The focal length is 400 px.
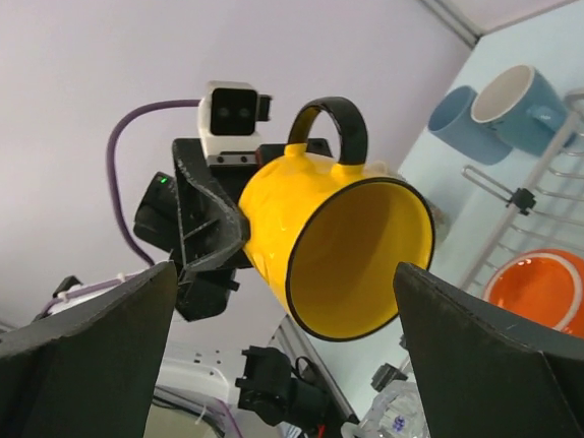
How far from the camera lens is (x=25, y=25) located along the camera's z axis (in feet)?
2.220

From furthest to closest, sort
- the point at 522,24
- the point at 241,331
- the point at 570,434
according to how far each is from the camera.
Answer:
1. the point at 241,331
2. the point at 522,24
3. the point at 570,434

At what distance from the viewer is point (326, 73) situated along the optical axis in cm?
82.3

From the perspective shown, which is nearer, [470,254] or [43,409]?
[43,409]

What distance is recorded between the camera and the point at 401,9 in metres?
0.835

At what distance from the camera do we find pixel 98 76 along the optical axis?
72.0 cm

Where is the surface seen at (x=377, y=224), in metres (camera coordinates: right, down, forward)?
(0.048, 0.003, 0.224)

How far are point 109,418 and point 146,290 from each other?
35 millimetres

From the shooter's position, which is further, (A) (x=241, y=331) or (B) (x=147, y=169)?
(A) (x=241, y=331)

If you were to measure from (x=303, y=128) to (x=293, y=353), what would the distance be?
651 mm

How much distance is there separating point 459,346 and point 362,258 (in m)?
0.138

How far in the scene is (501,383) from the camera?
0.075 m

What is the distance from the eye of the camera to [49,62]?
0.696m

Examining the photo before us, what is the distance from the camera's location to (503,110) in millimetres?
485

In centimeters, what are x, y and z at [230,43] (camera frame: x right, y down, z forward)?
(-11.9, -33.9, 76.6)

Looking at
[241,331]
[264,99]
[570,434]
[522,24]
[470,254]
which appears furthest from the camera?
[241,331]

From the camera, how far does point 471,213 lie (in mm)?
561

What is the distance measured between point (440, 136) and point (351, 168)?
0.428 metres

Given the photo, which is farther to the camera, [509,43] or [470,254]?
[509,43]

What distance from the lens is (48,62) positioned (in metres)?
0.696

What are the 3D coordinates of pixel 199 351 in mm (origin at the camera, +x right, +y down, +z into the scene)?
(-130, 186, 555)

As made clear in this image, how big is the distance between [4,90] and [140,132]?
23.4cm

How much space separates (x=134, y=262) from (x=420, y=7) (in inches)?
31.54
